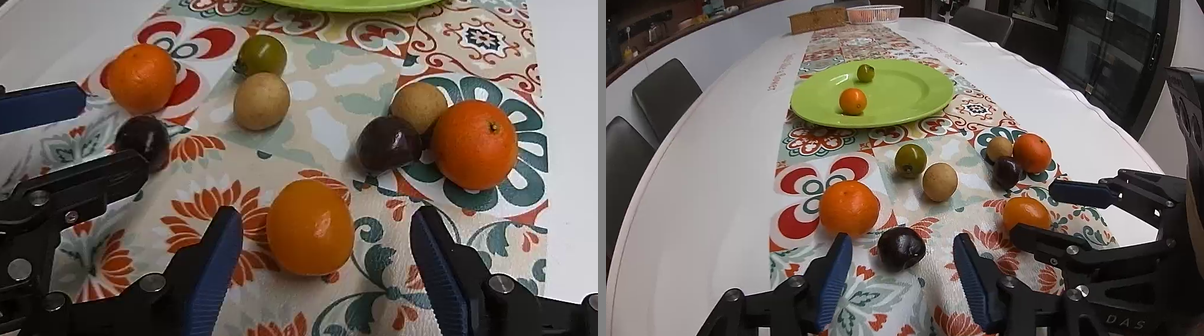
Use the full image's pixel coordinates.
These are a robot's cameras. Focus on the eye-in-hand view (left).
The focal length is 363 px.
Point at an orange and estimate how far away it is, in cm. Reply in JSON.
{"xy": [311, 227], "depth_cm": 12.0}
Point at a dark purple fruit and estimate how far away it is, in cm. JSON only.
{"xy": [144, 140], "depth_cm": 15.1}
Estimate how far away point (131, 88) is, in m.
0.167
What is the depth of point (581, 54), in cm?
23.0
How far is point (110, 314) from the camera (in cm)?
6.2
